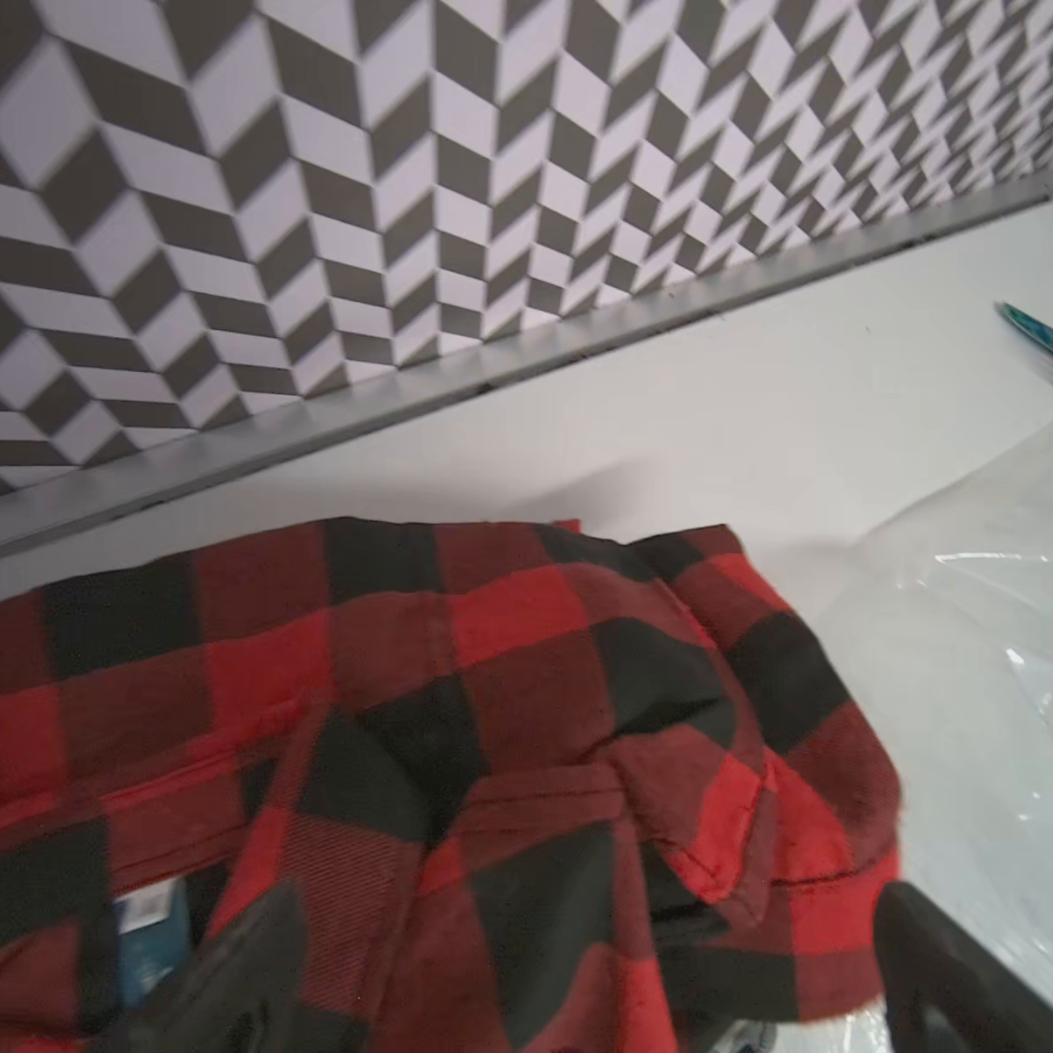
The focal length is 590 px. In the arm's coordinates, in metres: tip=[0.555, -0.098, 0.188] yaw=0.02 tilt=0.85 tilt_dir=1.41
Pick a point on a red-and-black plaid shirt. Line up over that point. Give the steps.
Red-and-black plaid shirt: pixel (141, 736)
Where the gripper would land: (445, 812)
Error right in the picture ≈ -0.094 m
Error up in the picture ≈ 0.025 m
Picture right, in the arm's axes = (cos(yaw), sin(yaw)) = (cos(0.02), sin(0.02)) = (1.000, 0.020)
Picture up, in the arm's axes = (-sin(yaw), cos(yaw)) = (-0.020, 1.000)
Move = error right × picture right + error up × picture up = -0.094 × (1.000, 0.020) + 0.025 × (-0.020, 1.000) = (-0.095, 0.023) m
Target = tip + move = (0.555, -0.098) + (-0.095, 0.023) = (0.460, -0.075) m
Distance to move = √((-0.095)² + 0.023²) = 0.098 m
Lined up already (within 0.02 m)? 0.098 ≥ 0.02, so no
